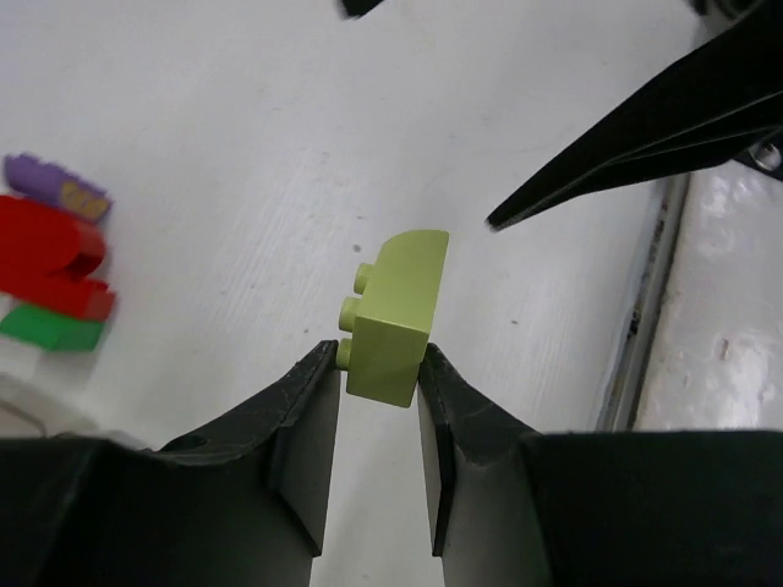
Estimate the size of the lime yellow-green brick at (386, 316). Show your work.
Actual size: about 5.1 cm
Edges: (366, 396), (407, 233)
Apparent size = sqrt((407 - 366)^2 + (396 - 233)^2) = 168 px
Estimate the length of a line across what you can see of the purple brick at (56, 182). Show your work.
Actual size: about 2.3 cm
Edges: (48, 204), (63, 168)
Apparent size = sqrt((63 - 48)^2 + (204 - 168)^2) = 39 px
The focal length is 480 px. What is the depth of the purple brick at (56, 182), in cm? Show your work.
Depth = focal length * actual size / apparent size = 480 * 2.3 / 39 = 28.3 cm
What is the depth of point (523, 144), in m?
0.395
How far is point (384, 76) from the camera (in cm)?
38.9
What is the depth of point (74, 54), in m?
0.351
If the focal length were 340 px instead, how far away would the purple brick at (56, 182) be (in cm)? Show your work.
Depth = focal length * actual size / apparent size = 340 * 2.3 / 39 = 20.1 cm
